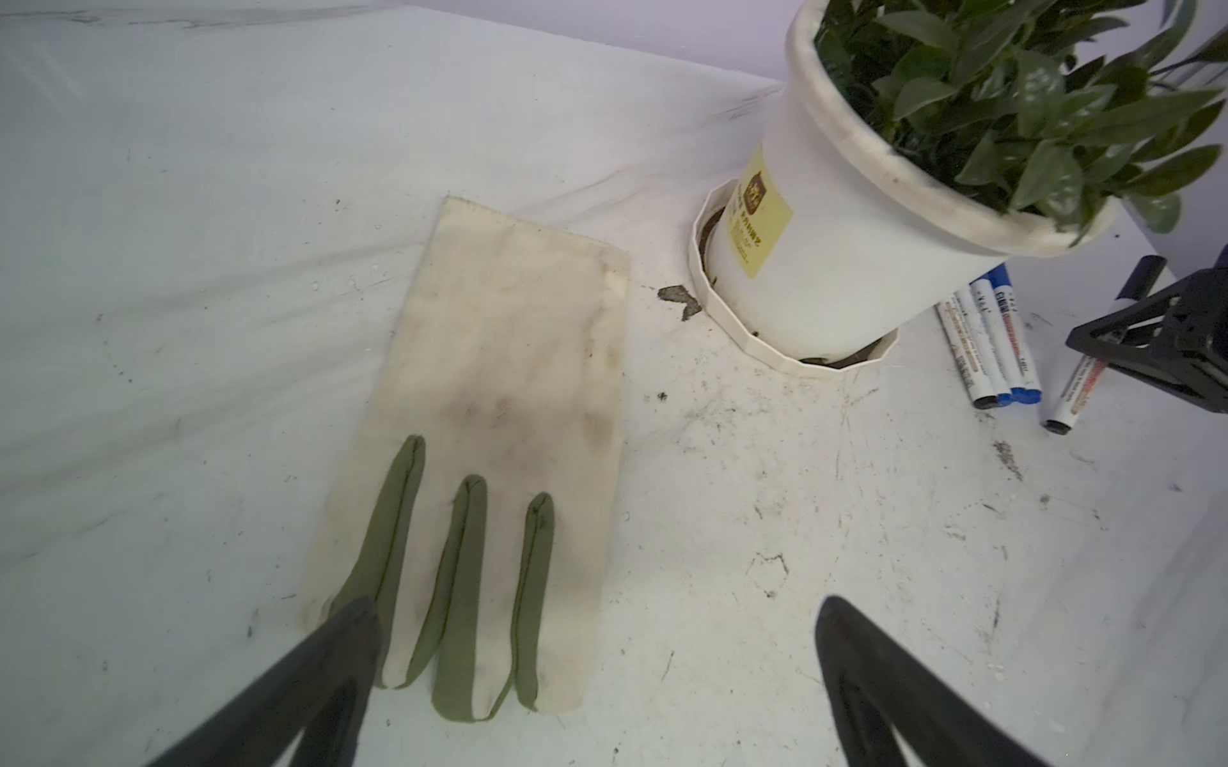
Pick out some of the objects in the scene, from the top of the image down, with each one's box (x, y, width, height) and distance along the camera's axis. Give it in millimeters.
- green leafy plant: [815, 0, 413, 242], 147 mm
- white plant pot: [706, 0, 368, 361], 205 mm
- beige cloth: [302, 198, 327, 520], 245 mm
- green fabric strip: [329, 435, 96, 234], 186 mm
- green fabric strip: [432, 476, 55, 246], 177 mm
- green fabric strip: [512, 493, 43, 217], 201 mm

